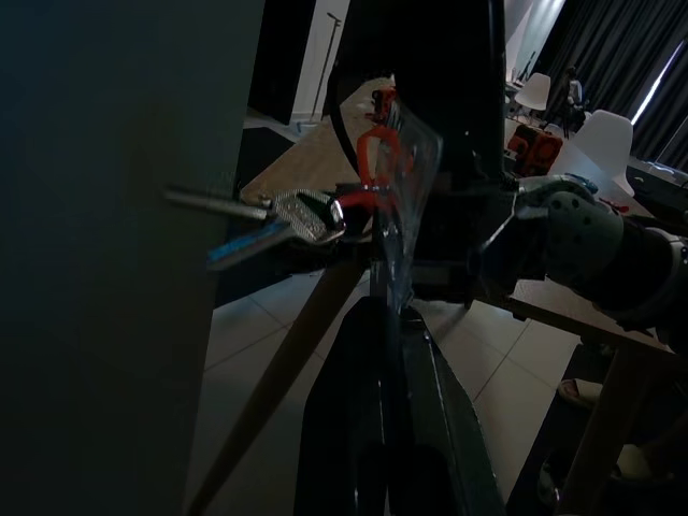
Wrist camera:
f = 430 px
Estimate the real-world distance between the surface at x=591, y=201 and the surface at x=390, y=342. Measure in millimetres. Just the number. 247
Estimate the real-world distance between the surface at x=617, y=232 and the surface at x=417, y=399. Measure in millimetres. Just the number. 254
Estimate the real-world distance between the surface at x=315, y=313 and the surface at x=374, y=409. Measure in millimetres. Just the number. 493
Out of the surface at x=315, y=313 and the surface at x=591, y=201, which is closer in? surface at x=591, y=201
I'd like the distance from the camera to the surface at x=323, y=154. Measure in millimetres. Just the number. 590
